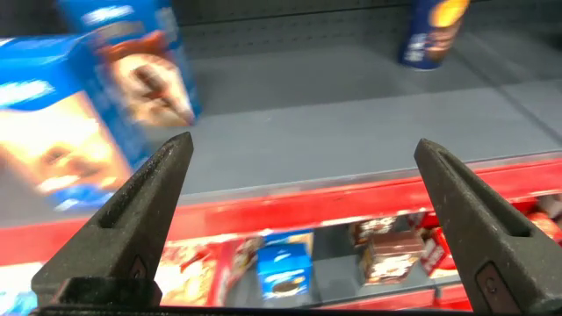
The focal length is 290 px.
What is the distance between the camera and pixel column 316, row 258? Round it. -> 64 centimeters
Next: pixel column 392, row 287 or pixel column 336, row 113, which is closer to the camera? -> pixel column 336, row 113
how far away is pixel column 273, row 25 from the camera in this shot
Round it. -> 45 centimeters
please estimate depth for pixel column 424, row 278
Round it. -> 61 centimeters
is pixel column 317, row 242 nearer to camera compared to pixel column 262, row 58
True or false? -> false
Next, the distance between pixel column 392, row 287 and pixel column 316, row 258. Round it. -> 17 centimeters
